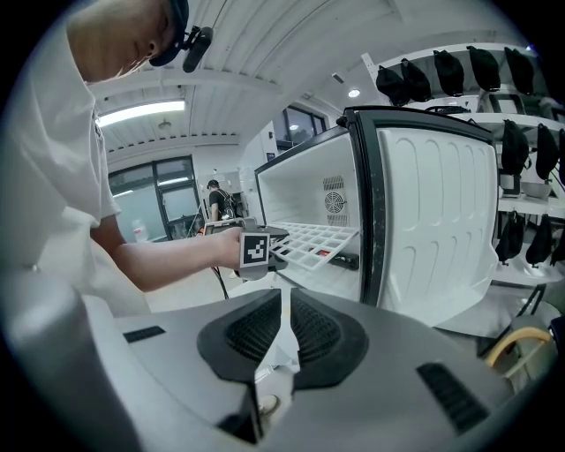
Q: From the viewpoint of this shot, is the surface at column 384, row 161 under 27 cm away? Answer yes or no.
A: yes
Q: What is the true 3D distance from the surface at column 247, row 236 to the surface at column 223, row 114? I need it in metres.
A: I get 3.054 m.
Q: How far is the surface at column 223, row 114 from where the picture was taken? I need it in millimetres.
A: Looks like 2023 mm.
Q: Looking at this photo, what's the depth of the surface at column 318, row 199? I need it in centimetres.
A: Somewhere near 55.0 cm.
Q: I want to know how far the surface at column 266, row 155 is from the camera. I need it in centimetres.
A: About 373.1 cm from the camera.
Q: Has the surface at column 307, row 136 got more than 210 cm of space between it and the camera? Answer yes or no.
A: yes
